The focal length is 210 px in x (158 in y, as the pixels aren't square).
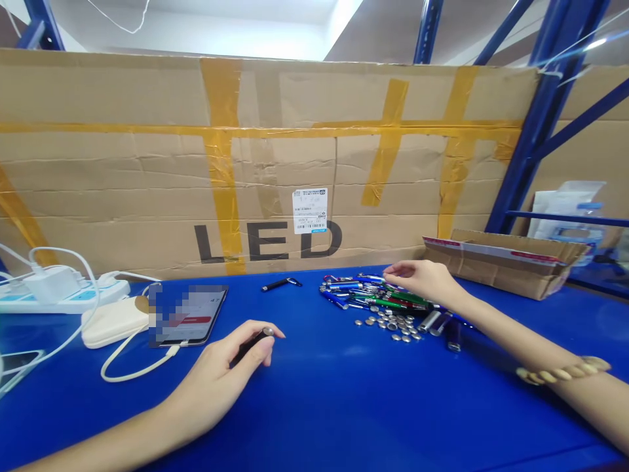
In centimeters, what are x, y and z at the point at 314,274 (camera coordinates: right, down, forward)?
(-0.5, 11.8, 48.6)

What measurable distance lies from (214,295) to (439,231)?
0.579 meters

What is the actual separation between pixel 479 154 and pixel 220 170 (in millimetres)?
567

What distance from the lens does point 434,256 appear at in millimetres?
546

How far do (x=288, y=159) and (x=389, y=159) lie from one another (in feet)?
0.688

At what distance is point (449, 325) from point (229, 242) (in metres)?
0.418

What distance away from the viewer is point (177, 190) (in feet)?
1.172

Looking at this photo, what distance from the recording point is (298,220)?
0.462 metres

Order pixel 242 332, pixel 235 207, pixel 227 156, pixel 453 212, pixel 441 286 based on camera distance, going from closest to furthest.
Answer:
1. pixel 242 332
2. pixel 441 286
3. pixel 227 156
4. pixel 235 207
5. pixel 453 212

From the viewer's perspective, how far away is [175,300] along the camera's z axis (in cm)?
32.7

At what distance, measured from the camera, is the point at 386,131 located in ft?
1.450

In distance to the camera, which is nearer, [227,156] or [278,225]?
[227,156]

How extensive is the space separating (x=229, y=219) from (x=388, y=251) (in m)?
0.407

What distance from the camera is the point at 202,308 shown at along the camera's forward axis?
31.2cm

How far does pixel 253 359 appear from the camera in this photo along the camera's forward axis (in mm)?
180

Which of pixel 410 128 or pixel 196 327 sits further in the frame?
pixel 410 128

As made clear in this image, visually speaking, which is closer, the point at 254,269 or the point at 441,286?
the point at 441,286

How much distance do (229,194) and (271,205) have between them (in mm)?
92

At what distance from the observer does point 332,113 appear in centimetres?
41.6

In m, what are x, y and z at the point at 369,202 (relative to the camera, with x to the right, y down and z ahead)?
(0.116, -0.098, 0.492)

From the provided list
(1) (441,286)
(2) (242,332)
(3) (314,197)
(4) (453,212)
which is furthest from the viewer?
(4) (453,212)

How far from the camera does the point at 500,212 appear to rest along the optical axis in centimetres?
61.7

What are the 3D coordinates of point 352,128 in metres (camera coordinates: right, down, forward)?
(0.069, -0.276, 0.423)
